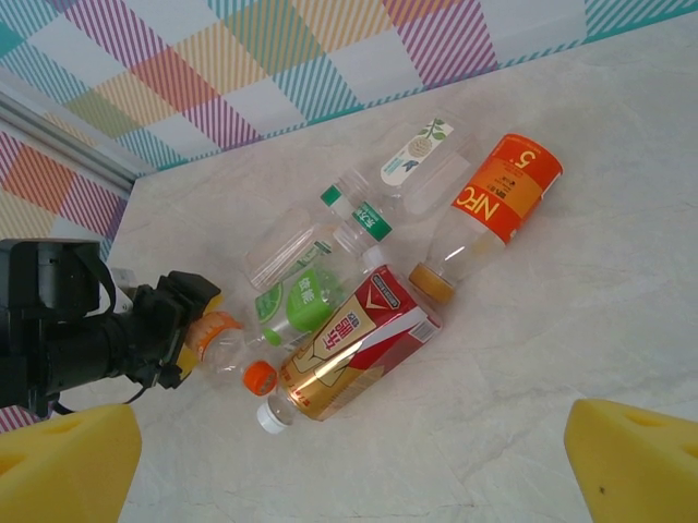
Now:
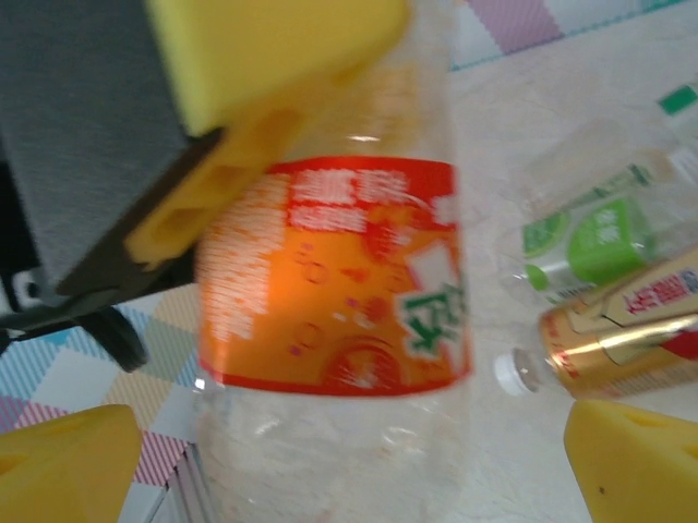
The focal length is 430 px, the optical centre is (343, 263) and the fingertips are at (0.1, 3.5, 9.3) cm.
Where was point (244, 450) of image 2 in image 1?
out of view
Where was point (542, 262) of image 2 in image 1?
[272, 324]
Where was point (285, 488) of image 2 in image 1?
out of view
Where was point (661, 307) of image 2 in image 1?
[342, 341]
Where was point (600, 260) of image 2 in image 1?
[307, 315]
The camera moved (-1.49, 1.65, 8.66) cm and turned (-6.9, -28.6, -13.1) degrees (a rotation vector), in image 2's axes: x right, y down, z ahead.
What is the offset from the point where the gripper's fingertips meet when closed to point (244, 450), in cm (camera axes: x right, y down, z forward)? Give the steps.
Match in image 1: out of view, so can't triangulate
Depth by eye ≈ 7.9 cm
Right of the camera = (x - centre x) × depth / focal length = (244 - 343) × 7.9 / 430 = -1.8 cm
Down from the camera = (y - centre y) × depth / focal length = (450 - 263) × 7.9 / 430 = 3.4 cm
Offset = (right, down, depth) - fingertips = (-1.8, 3.4, 7.9) - (0.1, 3.5, 9.3) = (-1.9, -0.1, -1.4) cm
Between the fingers? yes
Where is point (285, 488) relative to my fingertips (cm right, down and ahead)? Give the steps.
Match in image 1: out of view, so can't triangulate
Depth by eye ≈ 8.0 cm
Right of the camera = (x - centre x) × depth / focal length = (285 - 343) × 8.0 / 430 = -1.1 cm
Down from the camera = (y - centre y) × depth / focal length = (488 - 263) × 8.0 / 430 = 4.2 cm
Offset = (right, down, depth) - fingertips = (-1.1, 4.2, 8.0) - (0.1, 3.5, 9.3) = (-1.2, 0.7, -1.3) cm
Between the fingers? yes
